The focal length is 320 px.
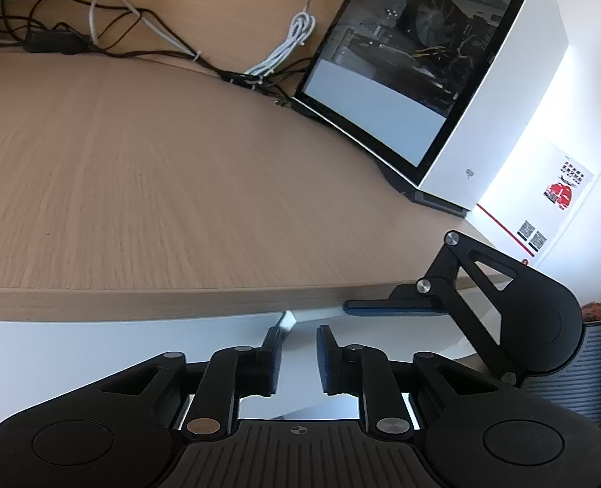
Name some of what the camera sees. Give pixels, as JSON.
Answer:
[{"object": "wooden desk", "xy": [146, 178]}]

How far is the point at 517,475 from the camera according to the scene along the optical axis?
0.038 metres

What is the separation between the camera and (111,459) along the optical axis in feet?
0.140

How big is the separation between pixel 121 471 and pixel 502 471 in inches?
2.79

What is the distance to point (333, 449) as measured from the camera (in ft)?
0.175

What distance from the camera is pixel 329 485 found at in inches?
1.74

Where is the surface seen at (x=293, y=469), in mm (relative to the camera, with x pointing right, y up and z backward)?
(-1, -40, -48)

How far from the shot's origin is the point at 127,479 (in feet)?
0.130

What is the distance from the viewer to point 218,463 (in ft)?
0.157

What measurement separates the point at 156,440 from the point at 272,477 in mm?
25

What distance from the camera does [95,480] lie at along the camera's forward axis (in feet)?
0.120

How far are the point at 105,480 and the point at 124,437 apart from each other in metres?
0.013

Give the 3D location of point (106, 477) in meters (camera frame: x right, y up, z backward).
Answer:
(-0.034, -0.041, -0.038)

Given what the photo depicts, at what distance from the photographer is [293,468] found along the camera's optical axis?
48 mm
